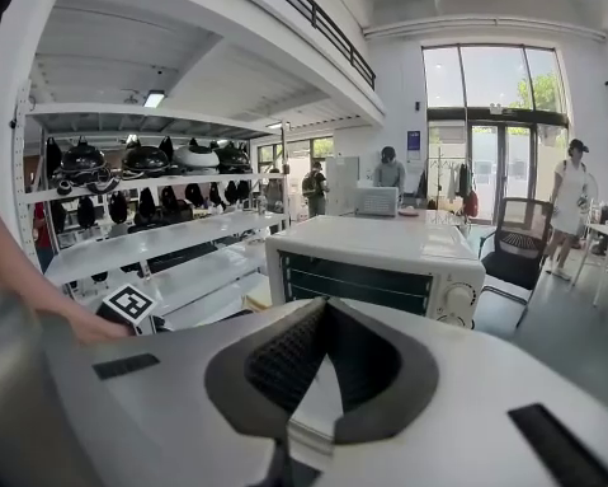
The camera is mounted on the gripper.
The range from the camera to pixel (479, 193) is 3.23 metres.
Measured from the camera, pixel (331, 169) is 4.66 metres away.
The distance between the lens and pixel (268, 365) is 0.07 metres.
